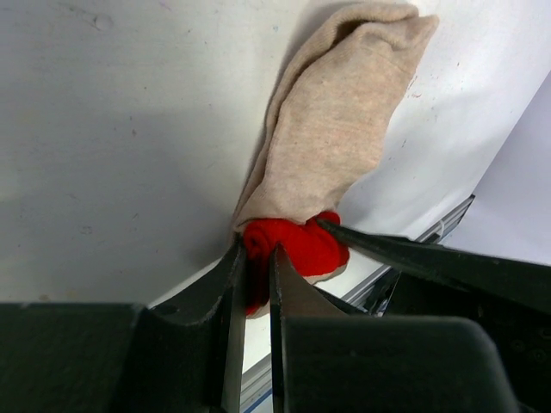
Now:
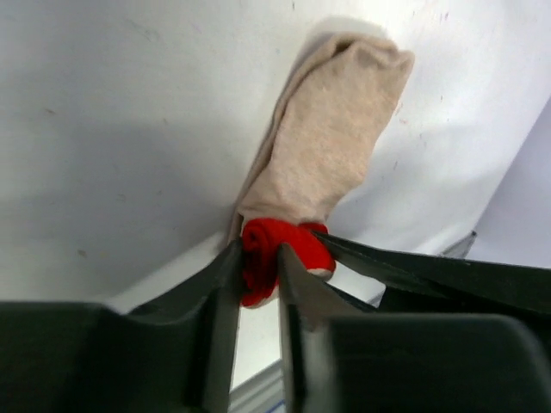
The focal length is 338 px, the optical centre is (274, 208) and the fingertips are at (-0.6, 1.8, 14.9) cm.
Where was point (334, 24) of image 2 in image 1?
out of view
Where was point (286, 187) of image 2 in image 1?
[286, 197]
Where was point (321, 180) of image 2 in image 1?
[328, 173]
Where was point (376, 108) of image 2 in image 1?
[390, 83]
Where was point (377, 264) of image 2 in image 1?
[395, 259]
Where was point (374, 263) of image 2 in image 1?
[392, 258]
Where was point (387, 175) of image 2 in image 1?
[396, 154]
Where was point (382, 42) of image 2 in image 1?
[398, 11]
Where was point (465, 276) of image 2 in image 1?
[493, 276]
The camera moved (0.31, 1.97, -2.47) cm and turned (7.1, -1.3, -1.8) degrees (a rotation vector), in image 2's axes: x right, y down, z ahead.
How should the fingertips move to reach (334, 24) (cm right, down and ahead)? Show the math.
In image 1: out of view, so can't triangulate
Depth ≈ 14.7 cm
Right of the camera = (x - centre x) · depth / focal length = (334 - 274) · 14.7 / 338 = 2.6 cm
Down from the camera = (y - centre y) · depth / focal length = (24 - 208) · 14.7 / 338 = -8.0 cm
Offset = (right, down, depth) - fingertips = (2.6, -8.0, 14.7) - (-0.6, 1.8, 14.9) = (3.2, -9.8, -0.2) cm
Between the fingers? no
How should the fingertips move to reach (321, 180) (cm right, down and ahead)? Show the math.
In image 1: (328, 173)
Lens distortion: small
With the camera's turn undone = (328, 173) rotated by (-7.1, 1.3, 1.8) degrees = (336, 217)
Shift in y = 217 - 180 = 37 px
Pixels from centre = 217 - 208 = 9 px
Depth = (focal length · move down - pixels from centre · move ahead) / shift = (338 · 1.97 - 9 · (-2.47)) / 37 = (665.86 - (-22.23)) / 37 = 688.09 / 37 = 18.6 cm
Right of the camera = (x - centre x) · depth / focal length = (321 - 274) · 18.6 / 338 = 2.6 cm
Down from the camera = (y - centre y) · depth / focal length = (180 - 208) · 18.6 / 338 = -1.5 cm
Offset = (right, down, depth) - fingertips = (2.6, -1.5, 18.6) - (-0.6, 1.8, 14.9) = (3.2, -3.3, 3.7) cm
Between the fingers? no
